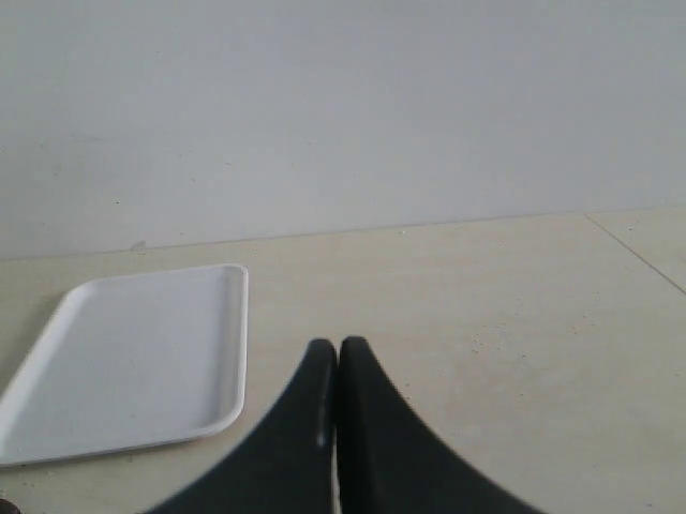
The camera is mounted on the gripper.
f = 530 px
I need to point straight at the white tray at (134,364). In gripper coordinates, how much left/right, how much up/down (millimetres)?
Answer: left 178 and down 199
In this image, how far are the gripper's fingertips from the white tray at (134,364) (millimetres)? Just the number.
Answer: 400
